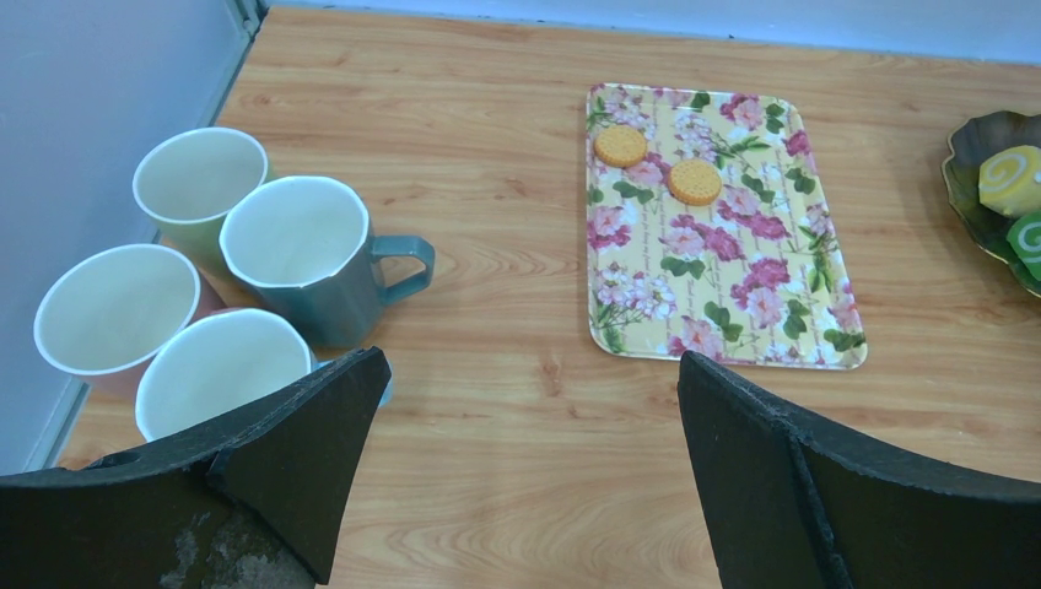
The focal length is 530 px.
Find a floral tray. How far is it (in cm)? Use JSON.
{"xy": [737, 282], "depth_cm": 43.4}
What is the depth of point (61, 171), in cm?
39.1
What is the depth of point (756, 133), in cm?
52.3
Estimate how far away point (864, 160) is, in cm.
52.0
